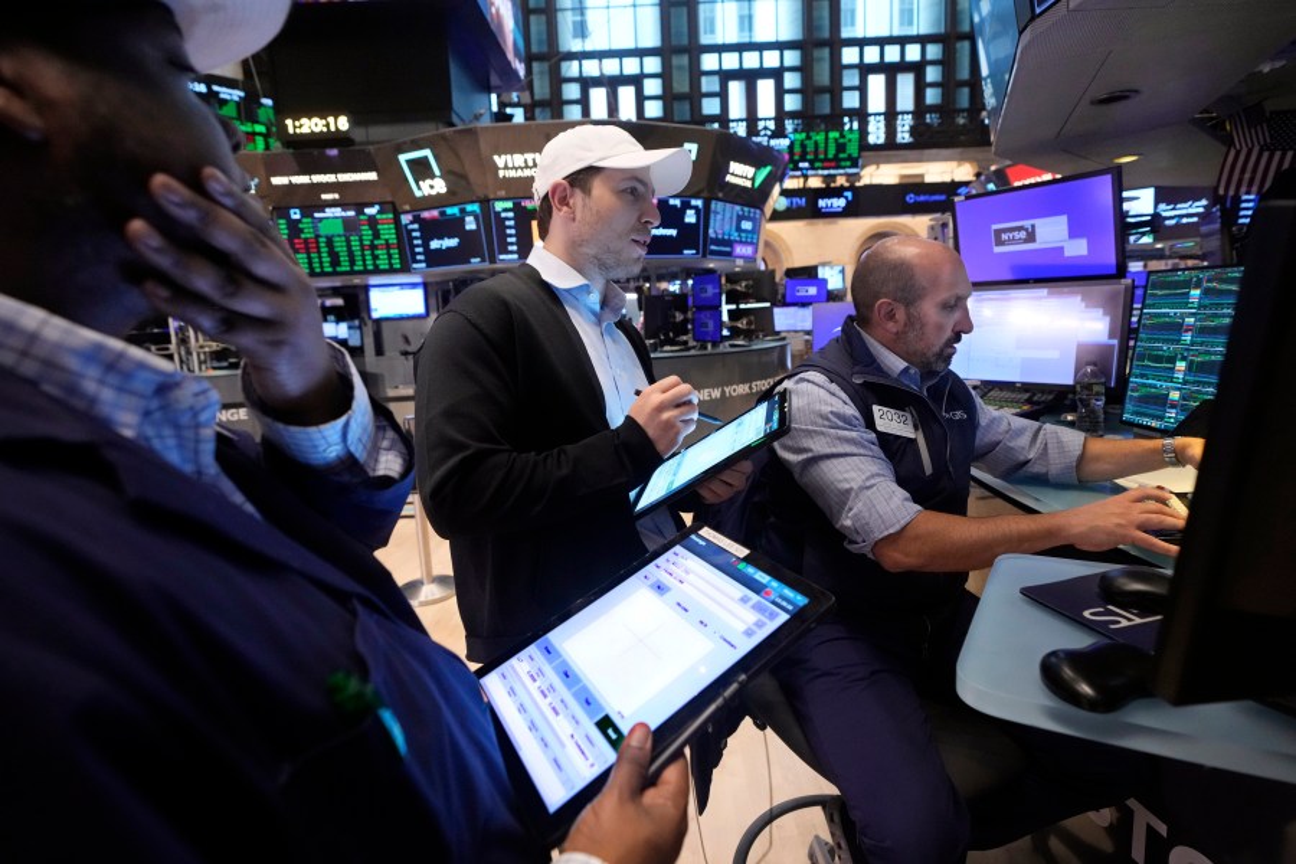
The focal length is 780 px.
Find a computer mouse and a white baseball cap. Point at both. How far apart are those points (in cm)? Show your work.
Computer mouse: pixel (1098, 674), depth ~ 72.4 cm
White baseball cap: pixel (609, 157), depth ~ 124.3 cm
Offset in the image plane ~ 81.6 cm
Depth offset = 124.3 - 72.4 = 51.9 cm
Distance = sqrt(offset in the image plane**2 + depth offset**2) = sqrt(81.6**2 + 51.9**2) = 96.7 cm
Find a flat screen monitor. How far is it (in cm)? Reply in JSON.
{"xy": [1046, 333], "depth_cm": 188.4}
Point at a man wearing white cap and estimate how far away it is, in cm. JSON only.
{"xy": [553, 396], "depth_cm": 113.7}
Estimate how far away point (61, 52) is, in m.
0.50
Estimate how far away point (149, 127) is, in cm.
52.7
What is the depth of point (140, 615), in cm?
45.4
